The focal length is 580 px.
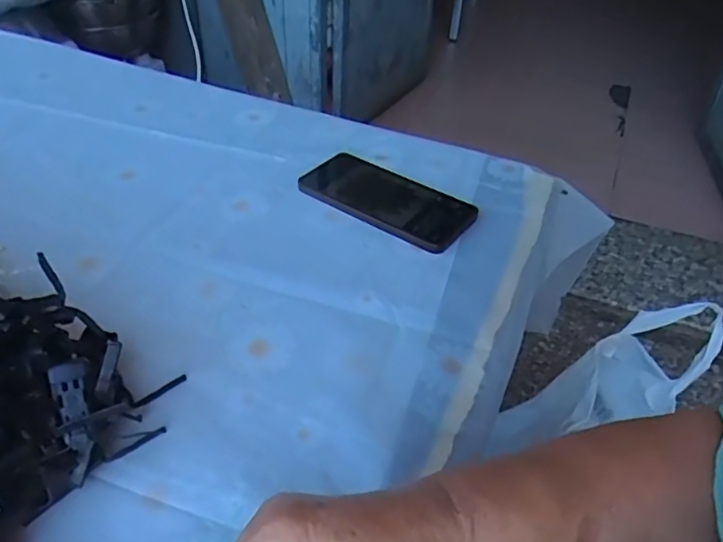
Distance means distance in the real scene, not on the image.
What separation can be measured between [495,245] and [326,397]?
212 millimetres

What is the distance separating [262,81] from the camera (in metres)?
1.428

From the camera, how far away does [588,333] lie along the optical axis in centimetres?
110.1

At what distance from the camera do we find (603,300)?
1144 mm

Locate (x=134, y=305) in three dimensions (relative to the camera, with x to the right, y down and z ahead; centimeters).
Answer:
(-17.2, 2.6, 43.5)

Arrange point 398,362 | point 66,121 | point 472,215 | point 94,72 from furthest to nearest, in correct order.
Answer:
point 94,72
point 66,121
point 472,215
point 398,362

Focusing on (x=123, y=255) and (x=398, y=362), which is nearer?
(x=398, y=362)

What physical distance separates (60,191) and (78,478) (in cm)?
31.8

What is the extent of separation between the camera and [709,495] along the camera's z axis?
280mm

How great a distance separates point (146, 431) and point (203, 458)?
0.041 metres

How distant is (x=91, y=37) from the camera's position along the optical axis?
1338 millimetres

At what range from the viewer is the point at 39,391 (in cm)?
31.7

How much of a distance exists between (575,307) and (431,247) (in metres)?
0.756

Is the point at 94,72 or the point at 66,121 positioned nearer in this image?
the point at 66,121

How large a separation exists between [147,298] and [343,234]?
0.173 meters

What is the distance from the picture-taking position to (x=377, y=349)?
0.415 m

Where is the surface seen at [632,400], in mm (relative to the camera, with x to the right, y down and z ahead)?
(379, 180, 805)

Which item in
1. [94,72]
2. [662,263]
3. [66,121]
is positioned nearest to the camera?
[66,121]

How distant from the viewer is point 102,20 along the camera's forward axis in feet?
4.347

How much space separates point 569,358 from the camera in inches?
41.95

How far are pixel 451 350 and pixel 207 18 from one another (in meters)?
1.309

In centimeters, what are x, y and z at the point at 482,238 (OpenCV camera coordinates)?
(10.7, -2.9, 50.7)

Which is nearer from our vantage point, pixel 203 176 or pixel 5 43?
pixel 203 176
